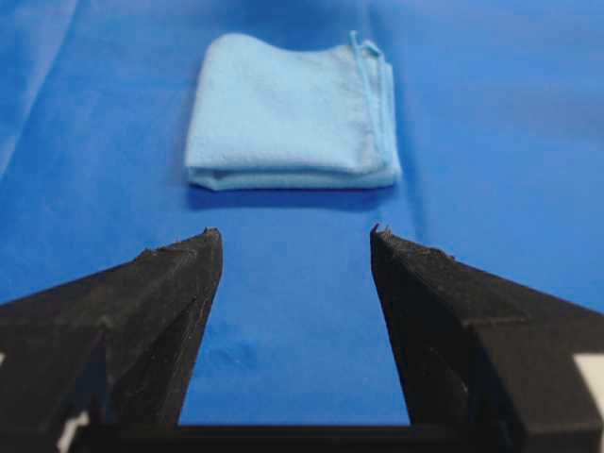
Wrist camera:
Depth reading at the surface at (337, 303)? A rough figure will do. Around 14 inches.
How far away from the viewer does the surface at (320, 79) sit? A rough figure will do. 18 inches.
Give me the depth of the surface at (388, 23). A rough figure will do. Roughly 21 inches from the viewpoint.
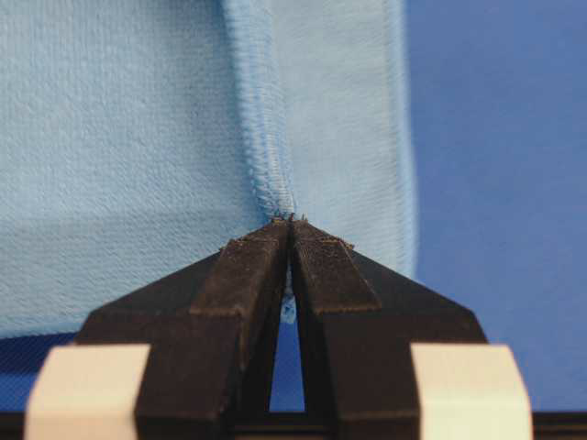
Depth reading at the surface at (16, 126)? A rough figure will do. Around 7 inches.
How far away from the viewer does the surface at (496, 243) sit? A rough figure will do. 7 inches.
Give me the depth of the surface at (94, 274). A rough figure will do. Roughly 7 inches from the viewpoint.
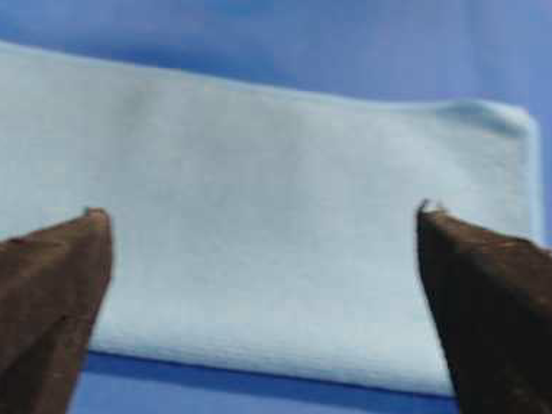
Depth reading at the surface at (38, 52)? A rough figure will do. Around 16 inches.
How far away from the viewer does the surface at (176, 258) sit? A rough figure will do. 13 inches.
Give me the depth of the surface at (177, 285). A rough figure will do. Roughly 12 inches from the viewpoint.
